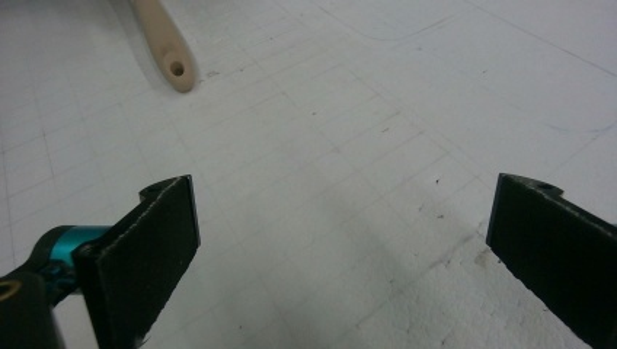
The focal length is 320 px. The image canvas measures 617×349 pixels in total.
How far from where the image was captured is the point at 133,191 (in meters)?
0.17

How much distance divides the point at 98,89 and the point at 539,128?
0.933 feet

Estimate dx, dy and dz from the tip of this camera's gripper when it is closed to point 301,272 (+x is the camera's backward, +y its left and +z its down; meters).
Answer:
(-0.028, 0.012, 0.037)

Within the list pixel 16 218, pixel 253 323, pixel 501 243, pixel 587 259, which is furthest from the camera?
pixel 16 218

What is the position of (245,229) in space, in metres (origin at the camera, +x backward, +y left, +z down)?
(-0.154, 0.031, 0.027)

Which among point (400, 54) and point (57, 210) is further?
point (400, 54)

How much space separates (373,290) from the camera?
13.4cm

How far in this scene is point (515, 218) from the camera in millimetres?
83

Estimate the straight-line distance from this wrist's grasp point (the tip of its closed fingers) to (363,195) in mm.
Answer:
52

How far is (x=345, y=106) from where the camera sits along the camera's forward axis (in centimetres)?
19.7

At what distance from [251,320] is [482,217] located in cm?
11.6

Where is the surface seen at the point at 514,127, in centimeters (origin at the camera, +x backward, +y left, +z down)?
(-18.0, -11.8, -2.7)

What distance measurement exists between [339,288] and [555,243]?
0.08 meters

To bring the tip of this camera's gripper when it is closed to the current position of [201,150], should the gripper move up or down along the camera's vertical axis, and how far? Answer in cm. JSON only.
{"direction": "up", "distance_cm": 2.0}

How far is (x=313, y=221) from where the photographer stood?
154 mm

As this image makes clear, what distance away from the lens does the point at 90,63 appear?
23.9 centimetres

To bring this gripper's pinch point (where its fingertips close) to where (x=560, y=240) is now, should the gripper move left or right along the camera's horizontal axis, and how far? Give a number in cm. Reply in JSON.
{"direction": "right", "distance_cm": 4.7}

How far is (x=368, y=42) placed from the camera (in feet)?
0.77

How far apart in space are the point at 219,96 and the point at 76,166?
93mm

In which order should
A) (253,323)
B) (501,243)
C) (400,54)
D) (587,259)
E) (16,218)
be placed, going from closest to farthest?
(587,259) → (501,243) → (253,323) → (16,218) → (400,54)

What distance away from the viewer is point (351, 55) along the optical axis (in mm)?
225

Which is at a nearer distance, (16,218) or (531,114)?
(16,218)

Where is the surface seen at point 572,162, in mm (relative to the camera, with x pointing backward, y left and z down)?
(-165, -139, -6)

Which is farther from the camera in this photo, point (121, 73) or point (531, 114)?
point (121, 73)

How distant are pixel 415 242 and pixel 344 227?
33 mm

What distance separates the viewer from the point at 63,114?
208mm

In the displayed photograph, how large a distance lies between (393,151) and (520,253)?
0.10 m
